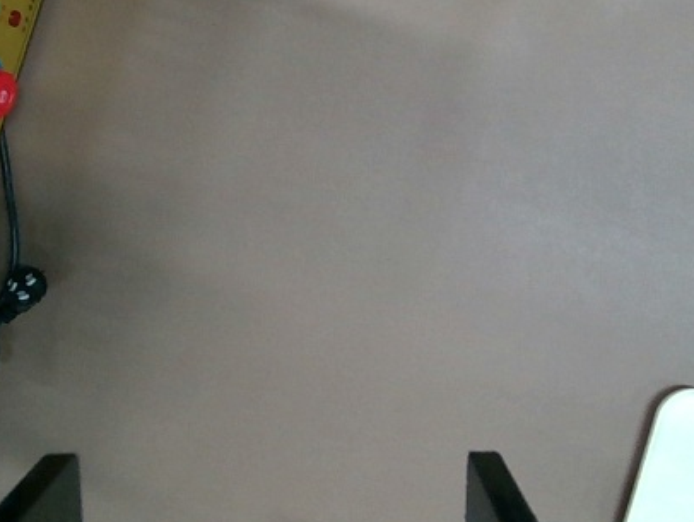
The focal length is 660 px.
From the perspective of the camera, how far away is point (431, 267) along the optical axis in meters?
0.585

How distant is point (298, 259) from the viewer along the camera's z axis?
581 mm

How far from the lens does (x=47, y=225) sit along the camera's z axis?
0.570 m

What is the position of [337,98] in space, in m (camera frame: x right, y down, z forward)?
(-0.008, -0.140, 0.564)

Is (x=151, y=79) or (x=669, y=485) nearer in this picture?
(x=151, y=79)

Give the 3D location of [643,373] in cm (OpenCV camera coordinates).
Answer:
(26.8, 10.2, 60.2)

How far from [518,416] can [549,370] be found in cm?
5.0

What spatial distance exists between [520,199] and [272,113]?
0.228 meters

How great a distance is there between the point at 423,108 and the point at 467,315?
186 millimetres

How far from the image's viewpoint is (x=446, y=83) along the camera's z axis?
1.848 ft

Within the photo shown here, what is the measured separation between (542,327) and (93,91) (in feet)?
1.448

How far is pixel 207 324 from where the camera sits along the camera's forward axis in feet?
1.921

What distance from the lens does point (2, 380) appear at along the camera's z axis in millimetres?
588

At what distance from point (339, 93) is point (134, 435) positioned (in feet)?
1.151

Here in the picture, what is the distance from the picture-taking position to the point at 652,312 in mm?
596

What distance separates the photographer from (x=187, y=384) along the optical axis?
59.2cm

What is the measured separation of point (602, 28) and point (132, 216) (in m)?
0.438

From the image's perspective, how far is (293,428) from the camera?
23.64 inches

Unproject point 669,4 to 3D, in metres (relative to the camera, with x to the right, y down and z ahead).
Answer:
(0.280, -0.223, 0.561)
